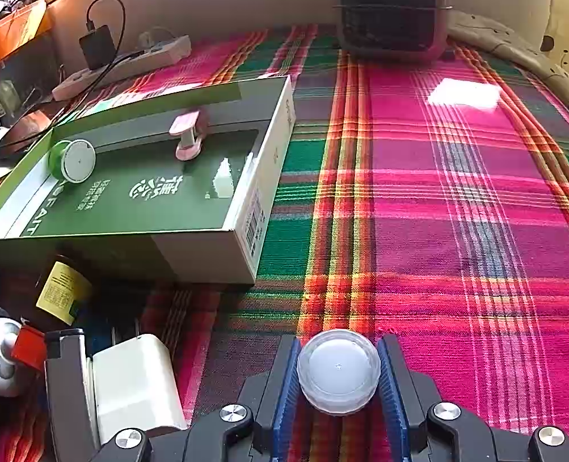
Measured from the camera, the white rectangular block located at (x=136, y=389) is 10.9 cm away.
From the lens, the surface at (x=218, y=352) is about 13.6 cm away.
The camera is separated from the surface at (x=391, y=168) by 20.0 cm.
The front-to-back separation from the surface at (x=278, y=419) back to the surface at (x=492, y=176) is 10.5 cm.
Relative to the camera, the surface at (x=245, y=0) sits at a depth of 47.7 cm.
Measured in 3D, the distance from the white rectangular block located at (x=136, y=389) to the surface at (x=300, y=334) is 6.8 cm.
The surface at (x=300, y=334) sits 13.6 cm from the camera.
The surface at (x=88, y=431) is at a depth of 9.9 cm.
